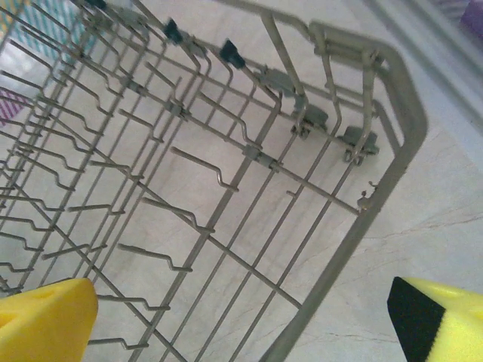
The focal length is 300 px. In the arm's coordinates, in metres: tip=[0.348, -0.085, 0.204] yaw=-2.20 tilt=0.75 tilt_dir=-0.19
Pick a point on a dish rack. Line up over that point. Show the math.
Dish rack: at (178, 142)
Spot straight below the gripper: (321, 261)
Gap right in the picture ~ -0.156 m
Gap up in the picture ~ 0.134 m
Picture right, in the arm's axes = (cos(yaw), sin(yaw)) = (cos(-2.20), sin(-2.20)) = (-0.589, -0.808)
Picture up, in the arm's axes = (-sin(yaw), cos(yaw)) = (0.808, -0.589)
Move = gap right * picture right + gap up * picture up = -0.156 * (-0.589, -0.808) + 0.134 * (0.808, -0.589) = (0.200, 0.047) m
Goal = tip + move = (0.348, -0.085) + (0.200, 0.047) = (0.548, -0.038) m
Length of the move = sqrt(0.200**2 + 0.047**2) = 0.205 m
Lined up before the move (within 0.02 m)? 0.205 >= 0.02, so no
